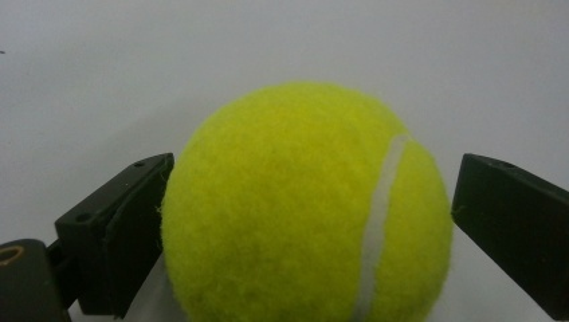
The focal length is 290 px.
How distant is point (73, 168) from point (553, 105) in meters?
0.226

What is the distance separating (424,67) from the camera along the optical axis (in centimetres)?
14.5

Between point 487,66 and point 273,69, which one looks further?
point 487,66

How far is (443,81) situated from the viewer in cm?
14.5

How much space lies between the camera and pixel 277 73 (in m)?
0.127

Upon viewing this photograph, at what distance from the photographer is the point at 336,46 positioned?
0.138 metres

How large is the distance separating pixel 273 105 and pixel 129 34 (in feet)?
0.322

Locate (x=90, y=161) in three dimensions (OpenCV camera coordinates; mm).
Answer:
(-67, 0, 100)

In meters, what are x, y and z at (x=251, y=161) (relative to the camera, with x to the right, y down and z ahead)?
(-0.005, 0.000, 0.047)

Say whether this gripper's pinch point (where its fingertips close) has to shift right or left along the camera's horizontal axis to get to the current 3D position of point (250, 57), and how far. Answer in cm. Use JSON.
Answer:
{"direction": "left", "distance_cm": 2.5}

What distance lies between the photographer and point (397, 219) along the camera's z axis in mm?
46

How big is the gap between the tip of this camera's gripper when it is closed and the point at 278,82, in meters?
0.040

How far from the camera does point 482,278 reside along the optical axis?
0.115 m

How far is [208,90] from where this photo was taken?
0.386 feet

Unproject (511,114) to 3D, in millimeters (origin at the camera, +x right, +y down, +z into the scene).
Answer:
(116, -24, 147)

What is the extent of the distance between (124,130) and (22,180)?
0.112ft

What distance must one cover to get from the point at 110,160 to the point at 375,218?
0.094m

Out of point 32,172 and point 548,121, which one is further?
point 548,121

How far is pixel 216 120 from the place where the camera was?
0.057 metres

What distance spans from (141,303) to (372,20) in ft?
0.517

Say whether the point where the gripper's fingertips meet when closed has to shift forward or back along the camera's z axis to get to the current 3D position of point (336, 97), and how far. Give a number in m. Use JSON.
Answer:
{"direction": "back", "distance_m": 0.056}

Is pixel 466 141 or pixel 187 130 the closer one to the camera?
pixel 187 130

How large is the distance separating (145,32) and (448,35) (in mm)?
151

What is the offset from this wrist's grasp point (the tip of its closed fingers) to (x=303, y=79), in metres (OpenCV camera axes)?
(-0.001, -0.038, 0.017)

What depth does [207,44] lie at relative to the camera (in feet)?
0.407

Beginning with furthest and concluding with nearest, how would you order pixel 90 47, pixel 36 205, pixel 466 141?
pixel 466 141 → pixel 90 47 → pixel 36 205

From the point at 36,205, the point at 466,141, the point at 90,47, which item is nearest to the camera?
the point at 36,205
